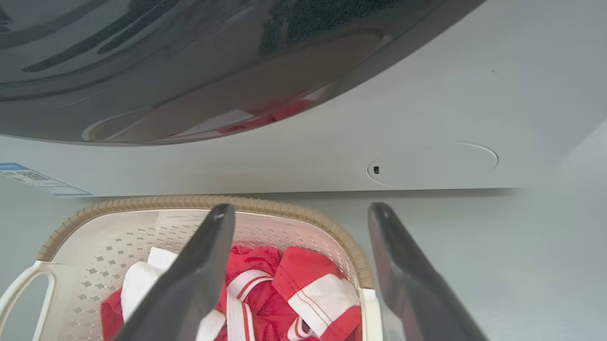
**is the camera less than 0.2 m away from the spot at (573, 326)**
no

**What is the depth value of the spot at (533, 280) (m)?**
0.32 m

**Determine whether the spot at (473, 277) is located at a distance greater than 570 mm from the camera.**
no

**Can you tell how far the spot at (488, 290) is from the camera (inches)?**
13 in

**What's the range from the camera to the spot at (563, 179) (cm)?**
36 cm

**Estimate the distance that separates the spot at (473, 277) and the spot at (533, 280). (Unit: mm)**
59 mm

